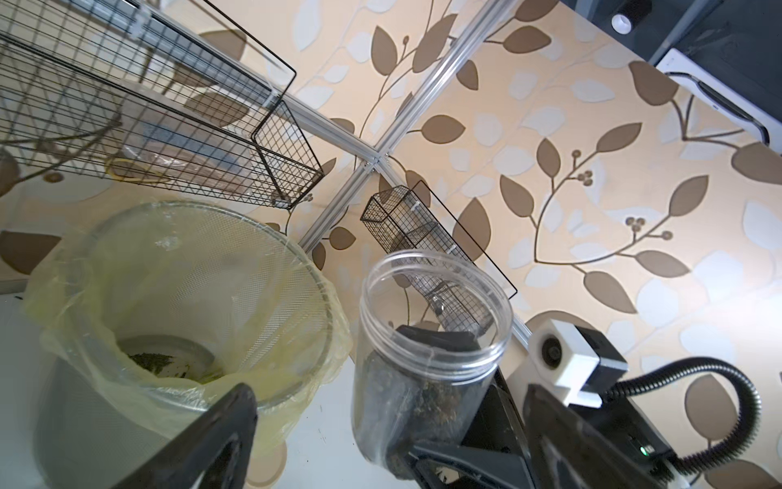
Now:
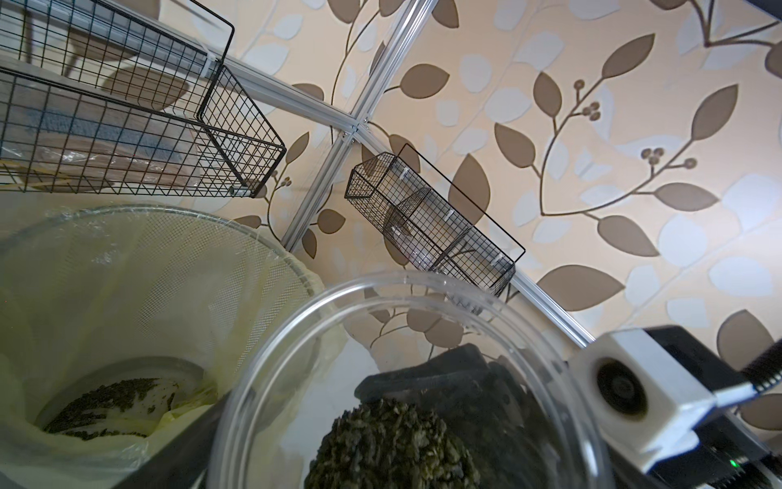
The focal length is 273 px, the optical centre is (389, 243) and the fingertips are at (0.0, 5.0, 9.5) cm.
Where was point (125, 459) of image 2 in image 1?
[185, 398]
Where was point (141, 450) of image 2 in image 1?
[199, 393]
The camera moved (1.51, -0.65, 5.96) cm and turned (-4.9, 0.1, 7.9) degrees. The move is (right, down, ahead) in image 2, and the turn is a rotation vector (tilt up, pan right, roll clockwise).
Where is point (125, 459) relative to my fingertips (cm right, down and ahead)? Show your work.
Match in image 1: (185, 398)
Lens distortion: small
Without the rotation = (185, 398) rotated by (4.9, -0.1, -7.9) degrees = (214, 394)
Disparity in x = 214 − 125 = 89 px
Pixels from centre = 214 − 389 = -175 px
Depth = (focal length × move right − pixels from centre × move ahead) ÷ disparity = (273 × 1.51 − (-175) × 5.96) ÷ 89 = (412.23 − (-1043)) ÷ 89 = 1455.23 ÷ 89 = 16.4 cm
Right of the camera ≈ -15.9 cm
Down from the camera ≈ 12.2 cm
Offset = (right, down, depth) − fingertips = (-15.9, 12.2, 16.4) − (0.0, 5.0, 9.5) = (-15.9, 7.2, 6.9) cm
Is that point where the fingertips would close? no
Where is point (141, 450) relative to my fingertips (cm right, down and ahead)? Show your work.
Match in image 1: (199, 393)
Lens distortion: small
Without the rotation = (199, 393) rotated by (4.9, -0.1, -7.9) degrees = (227, 387)
Disparity in x = 227 − 141 = 86 px
Pixels from centre = 227 − 389 = -162 px
Depth = (focal length × move right − pixels from centre × move ahead) ÷ disparity = (273 × 1.51 − (-162) × 5.96) ÷ 86 = (412.23 − (-965.52)) ÷ 86 = 1377.75 ÷ 86 = 16.0 cm
Right of the camera ≈ -14.6 cm
Down from the camera ≈ 11.4 cm
Offset = (right, down, depth) − fingertips = (-14.6, 11.4, 16.0) − (0.0, 5.0, 9.5) = (-14.6, 6.4, 6.5) cm
Is that point where the fingertips would close? no
